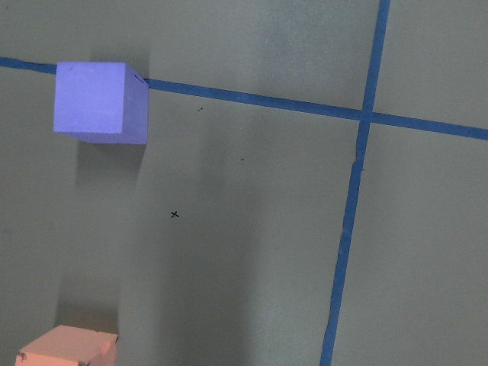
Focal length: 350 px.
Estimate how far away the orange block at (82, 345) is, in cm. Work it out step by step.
True size ≈ 7.4 cm
Edges: (27, 345), (116, 345)
Apparent size = 116 - 27 = 89 px
Depth = focal length · true size / apparent size = 350 · 7.4 / 89 = 29.1 cm
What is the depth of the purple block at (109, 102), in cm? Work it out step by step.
True size ≈ 8.0 cm
Edges: (55, 101), (148, 104)
Apparent size = √((148 - 55)² + (104 - 101)²) = 93 px
Depth = focal length · true size / apparent size = 350 · 8.0 / 93 = 30.1 cm
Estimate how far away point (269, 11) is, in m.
0.345
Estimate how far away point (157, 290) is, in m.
0.339
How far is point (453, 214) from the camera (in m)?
0.326
